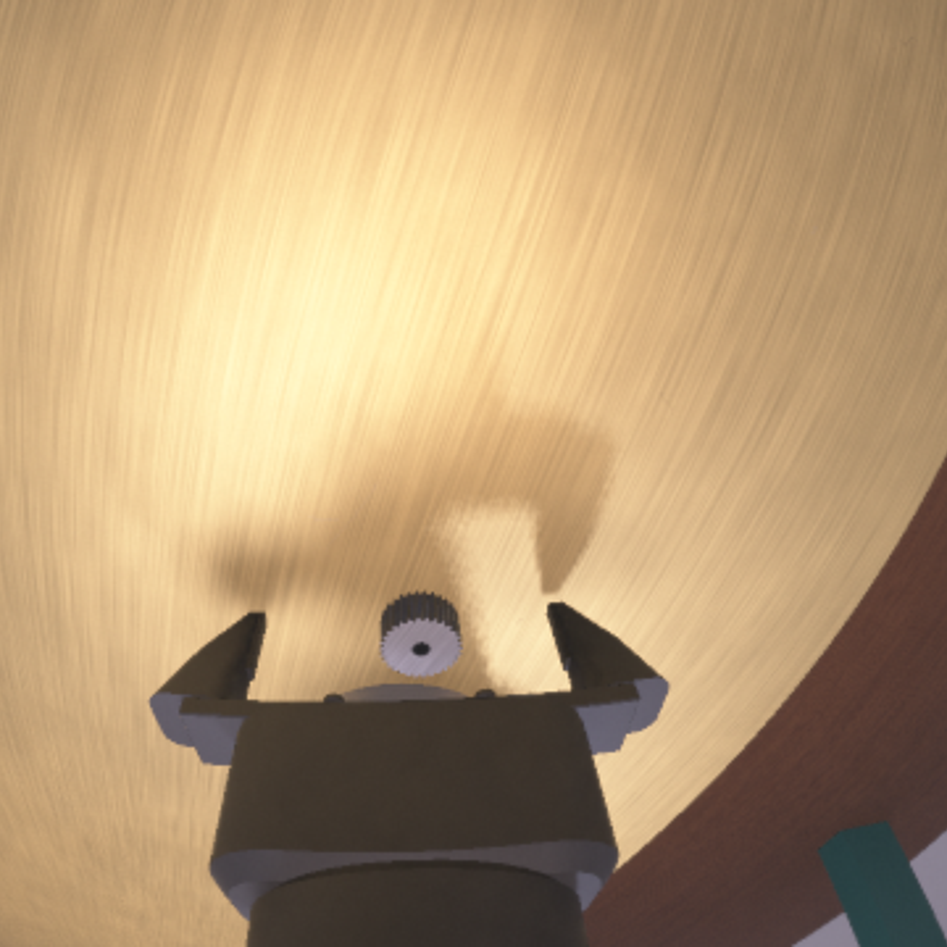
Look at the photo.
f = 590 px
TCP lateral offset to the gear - 3 mm right.
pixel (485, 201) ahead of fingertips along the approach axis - 7 mm.
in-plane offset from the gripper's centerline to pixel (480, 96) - 16 mm right; 142 mm up.
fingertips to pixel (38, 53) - 191 mm.
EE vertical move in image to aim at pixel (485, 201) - Up.
